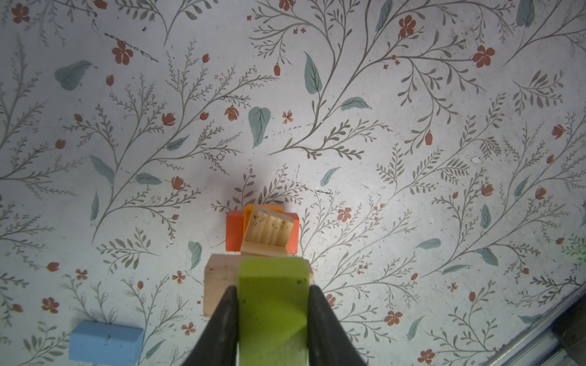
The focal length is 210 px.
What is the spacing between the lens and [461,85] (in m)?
0.188

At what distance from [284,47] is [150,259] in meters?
0.222

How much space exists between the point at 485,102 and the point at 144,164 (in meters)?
0.318

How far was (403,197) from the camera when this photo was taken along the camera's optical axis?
0.660 ft

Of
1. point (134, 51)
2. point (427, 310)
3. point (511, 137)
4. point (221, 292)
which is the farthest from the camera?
point (427, 310)

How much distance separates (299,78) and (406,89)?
98 millimetres

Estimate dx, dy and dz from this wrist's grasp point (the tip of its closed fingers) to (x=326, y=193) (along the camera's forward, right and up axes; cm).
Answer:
(10.3, 4.8, 4.0)

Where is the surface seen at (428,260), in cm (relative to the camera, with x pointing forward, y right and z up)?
(21.2, 15.7, -7.7)

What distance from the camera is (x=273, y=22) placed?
17.4 cm

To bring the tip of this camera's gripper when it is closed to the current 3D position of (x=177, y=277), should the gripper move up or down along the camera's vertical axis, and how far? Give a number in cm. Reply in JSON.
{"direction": "down", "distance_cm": 3.9}

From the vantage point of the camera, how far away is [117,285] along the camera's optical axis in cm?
20.3

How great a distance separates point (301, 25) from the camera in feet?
0.574

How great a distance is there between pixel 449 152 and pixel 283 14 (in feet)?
0.630

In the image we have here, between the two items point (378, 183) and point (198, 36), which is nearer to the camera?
point (198, 36)

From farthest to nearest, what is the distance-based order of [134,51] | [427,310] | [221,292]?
[427,310] > [134,51] > [221,292]

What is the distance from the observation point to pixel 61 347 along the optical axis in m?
0.212

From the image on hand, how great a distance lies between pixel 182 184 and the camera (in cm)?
19.1

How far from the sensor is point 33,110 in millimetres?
177

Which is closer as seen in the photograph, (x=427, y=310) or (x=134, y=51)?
(x=134, y=51)

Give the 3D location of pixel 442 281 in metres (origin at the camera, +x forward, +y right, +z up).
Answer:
(0.216, 0.175, -0.099)

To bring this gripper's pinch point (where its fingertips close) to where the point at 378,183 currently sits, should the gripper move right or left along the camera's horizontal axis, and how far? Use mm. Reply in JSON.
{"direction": "right", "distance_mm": 99}

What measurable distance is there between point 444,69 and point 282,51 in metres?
0.147

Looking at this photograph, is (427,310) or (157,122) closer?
(157,122)

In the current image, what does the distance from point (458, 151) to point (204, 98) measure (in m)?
0.242

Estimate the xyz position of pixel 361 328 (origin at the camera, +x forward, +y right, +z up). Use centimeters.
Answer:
(22.1, 9.2, -14.9)

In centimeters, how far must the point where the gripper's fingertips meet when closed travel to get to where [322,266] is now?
12.8

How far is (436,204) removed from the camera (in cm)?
20.4
